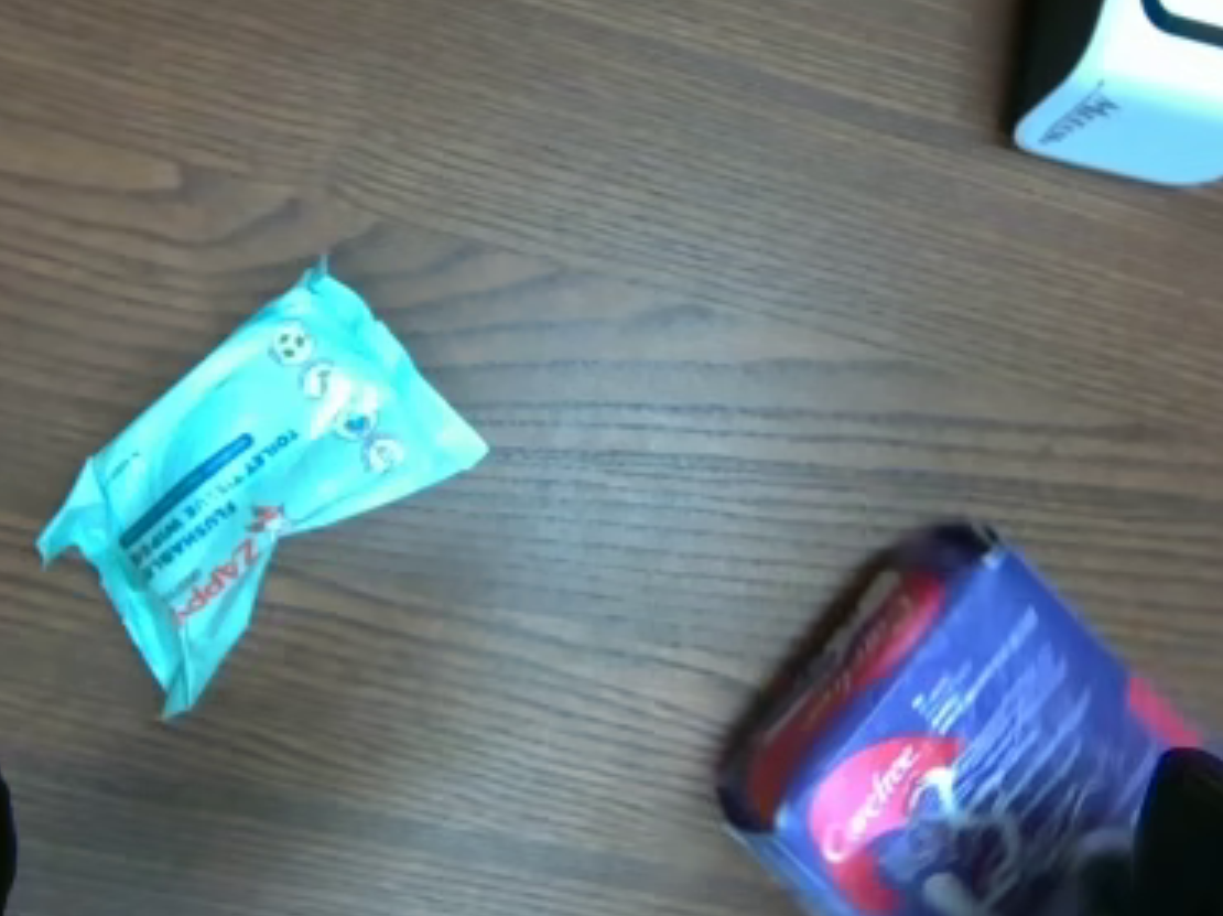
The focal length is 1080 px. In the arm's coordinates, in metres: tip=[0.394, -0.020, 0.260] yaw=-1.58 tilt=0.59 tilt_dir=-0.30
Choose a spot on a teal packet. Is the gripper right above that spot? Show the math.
Teal packet: pixel (302, 428)
Where the gripper would land: (400, 610)
Error right in the image ~ -0.032 m
Error up in the image ~ 0.057 m
Image right, in the arm's axes = (cos(yaw), sin(yaw)) = (cos(-1.58), sin(-1.58)) = (-0.009, -1.000)
Image up, in the arm's axes = (-sin(yaw), cos(yaw)) = (1.000, -0.009)
Move = error right * image right + error up * image up = -0.032 * (-0.009, -1.000) + 0.057 * (1.000, -0.009) = (0.057, 0.031) m
Goal = tip + move = (0.394, -0.020) + (0.057, 0.031) = (0.451, 0.011) m
Distance to move = sqrt(0.057**2 + 0.031**2) = 0.065 m
Lined up (within 0.02 m)? 0.065 >= 0.02, so no
